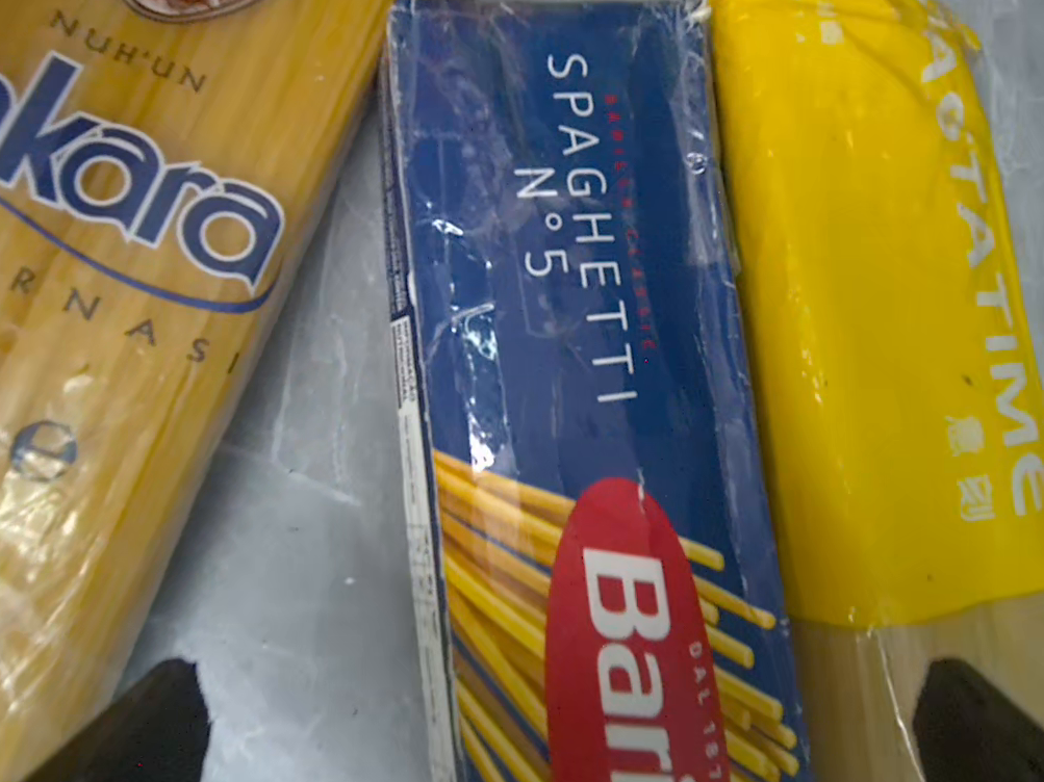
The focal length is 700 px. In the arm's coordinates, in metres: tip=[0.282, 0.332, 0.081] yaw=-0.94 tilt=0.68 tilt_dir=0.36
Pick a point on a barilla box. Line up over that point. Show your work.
Barilla box: at (618, 759)
Going straight down, the gripper lands at: (526, 636)
Error right in the picture ≈ 0.016 m
Error up in the picture ≈ -0.019 m
Picture right, in the arm's axes = (cos(yaw), sin(yaw)) = (cos(-0.94), sin(-0.94)) = (0.590, -0.808)
Picture up, in the arm's axes = (-sin(yaw), cos(yaw)) = (0.808, 0.590)
Move = error right · picture right + error up · picture up = 0.016 · (0.590, -0.808) + (-0.019) · (0.808, 0.590) = (-0.006, -0.024) m
New position = tip + move = (0.282, 0.332) + (-0.006, -0.024) = (0.276, 0.308) m
Distance to move = √((-0.006)² + (-0.024)²) = 0.025 m
Lined up before the move (within 0.02 m)? 0.025 ≥ 0.02, so no
